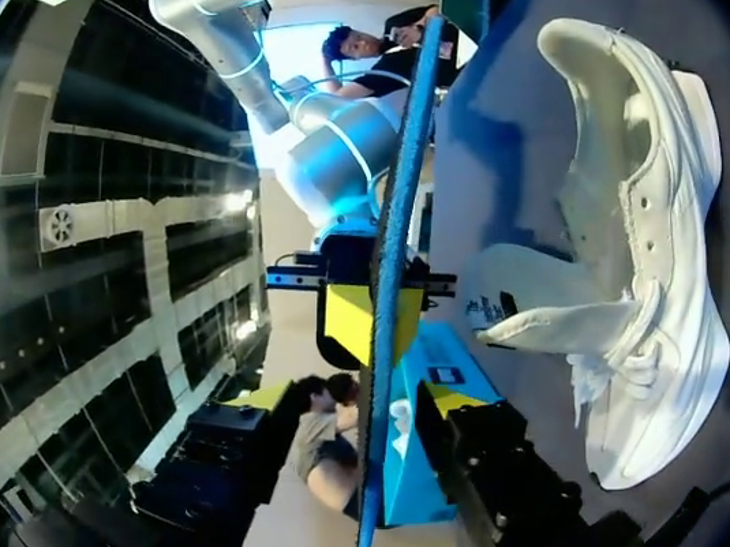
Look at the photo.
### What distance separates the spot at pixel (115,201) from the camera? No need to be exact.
2.96 meters

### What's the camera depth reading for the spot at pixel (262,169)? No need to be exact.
2.12 meters

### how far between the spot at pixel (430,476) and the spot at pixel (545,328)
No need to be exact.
0.41 meters

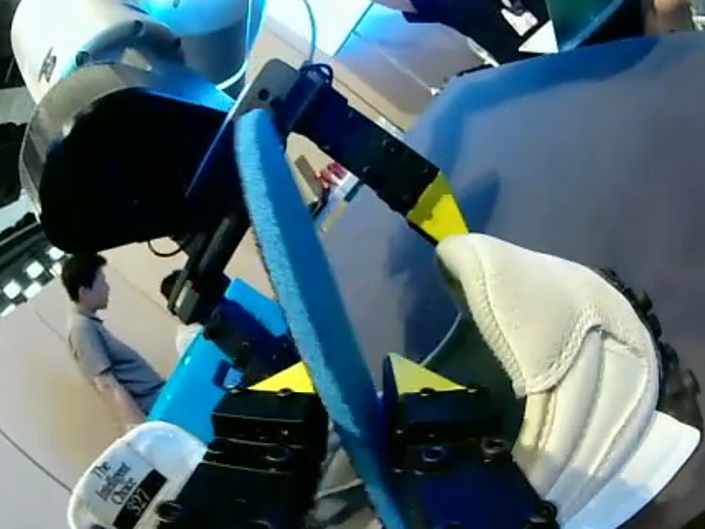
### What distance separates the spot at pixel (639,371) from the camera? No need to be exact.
0.07 meters

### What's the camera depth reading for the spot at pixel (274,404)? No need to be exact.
0.08 meters

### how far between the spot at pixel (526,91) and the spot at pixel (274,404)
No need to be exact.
0.47 meters

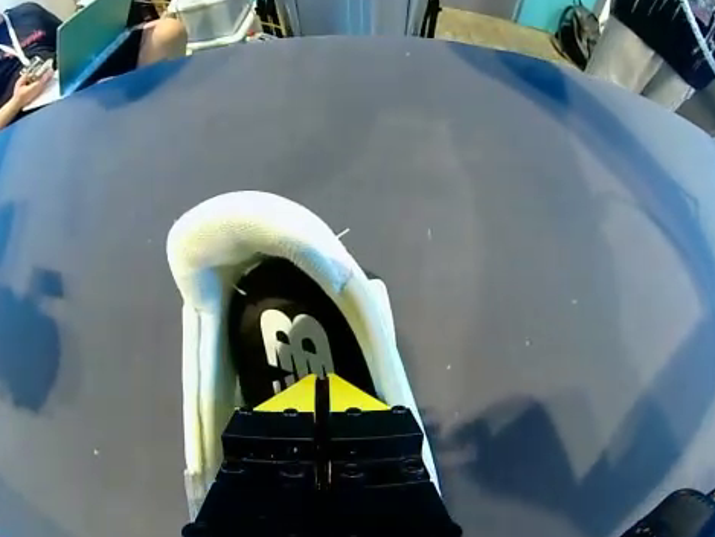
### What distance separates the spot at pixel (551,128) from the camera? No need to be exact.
0.24 meters

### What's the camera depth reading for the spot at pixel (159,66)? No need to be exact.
0.27 meters

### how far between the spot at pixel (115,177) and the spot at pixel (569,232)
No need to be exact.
0.38 meters

